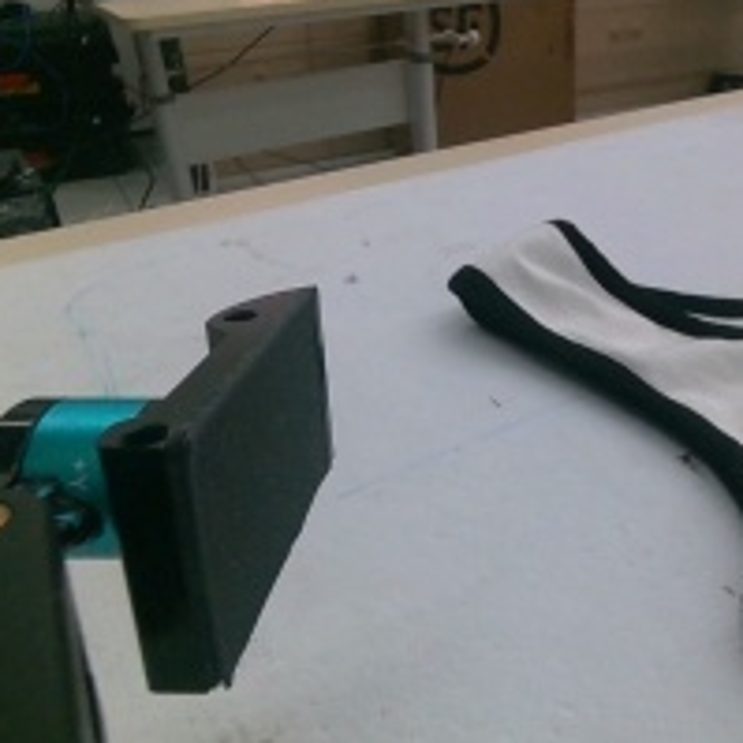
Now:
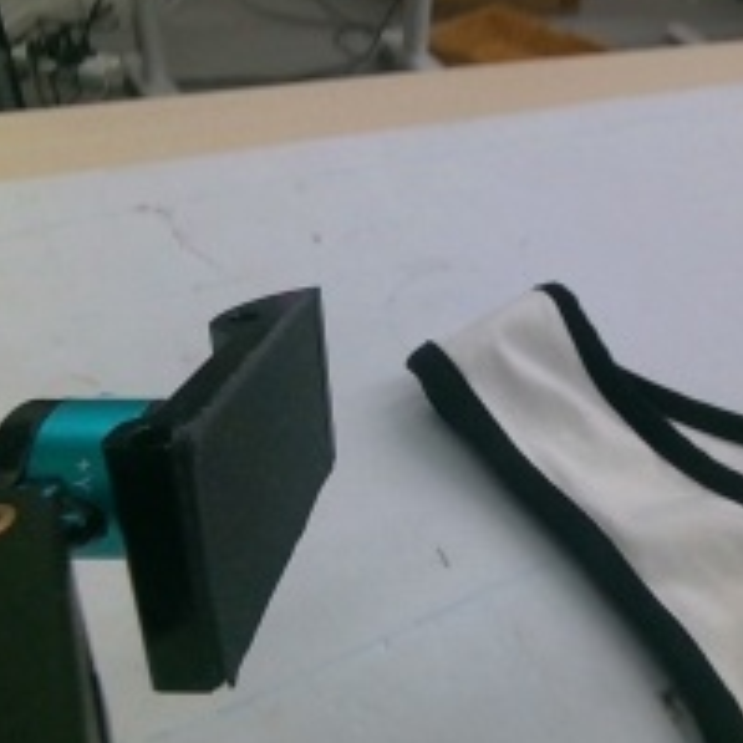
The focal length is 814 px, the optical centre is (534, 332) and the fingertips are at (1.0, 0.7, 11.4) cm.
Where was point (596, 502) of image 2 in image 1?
[611, 347]
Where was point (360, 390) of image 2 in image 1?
[410, 320]
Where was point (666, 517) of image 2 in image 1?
[669, 349]
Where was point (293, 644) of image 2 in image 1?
[385, 457]
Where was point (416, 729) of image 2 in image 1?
[488, 493]
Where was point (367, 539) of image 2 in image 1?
[434, 398]
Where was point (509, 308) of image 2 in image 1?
[523, 234]
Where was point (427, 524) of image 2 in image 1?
[479, 385]
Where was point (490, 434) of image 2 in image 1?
[519, 320]
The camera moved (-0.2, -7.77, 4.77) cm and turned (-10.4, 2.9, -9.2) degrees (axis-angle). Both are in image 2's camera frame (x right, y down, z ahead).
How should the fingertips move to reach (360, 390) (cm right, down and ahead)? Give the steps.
Same point in image 1: (410, 320)
Lens distortion: small
Corrected for the turn = (410, 320) rotated by (10.4, -2.9, 9.2) degrees = (380, 146)
Parallax in y = 146 - 390 = -244 px
Pixels from centre = 146 - 332 = -186 px
Depth = (focal length * move down - pixels from centre * move ahead) / parallax = (814 * (-7.77) - (-186) * 4.77) / (-244) = (-6324.78 - (-887.22)) / (-244) = -5437.56 / (-244) = 22.3 cm
Right of the camera = (x - centre x) * depth / focal length = (360 - 534) * 22.3 / 814 = -4.8 cm
Down from the camera = (y - centre y) * depth / focal length = (390 - 332) * 22.3 / 814 = 1.6 cm
Offset = (right, down, depth) - fingertips = (-4.8, 1.6, 22.3) - (1.0, 0.7, 11.4) = (-5.8, 0.9, 10.9) cm
Between the fingers? no
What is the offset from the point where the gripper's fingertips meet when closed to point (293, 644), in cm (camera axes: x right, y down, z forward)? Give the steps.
Same point in image 1: (385, 457)
Lens distortion: small
Corrected for the turn = (385, 457) rotated by (10.4, -2.9, 9.2) degrees = (337, 281)
Parallax in y = 281 - 644 = -363 px
Pixels from centre = 281 - 332 = -51 px
Depth = (focal length * move down - pixels from centre * move ahead) / parallax = (814 * (-7.77) - (-51) * 4.77) / (-363) = (-6324.78 - (-243.27)) / (-363) = -6081.51 / (-363) = 16.8 cm
Right of the camera = (x - centre x) * depth / focal length = (293 - 534) * 16.8 / 814 = -5.0 cm
Down from the camera = (y - centre y) * depth / focal length = (644 - 332) * 16.8 / 814 = 6.4 cm
Offset = (right, down, depth) - fingertips = (-5.0, 6.4, 16.8) - (1.0, 0.7, 11.4) = (-6.0, 5.7, 5.4) cm
Between the fingers? no
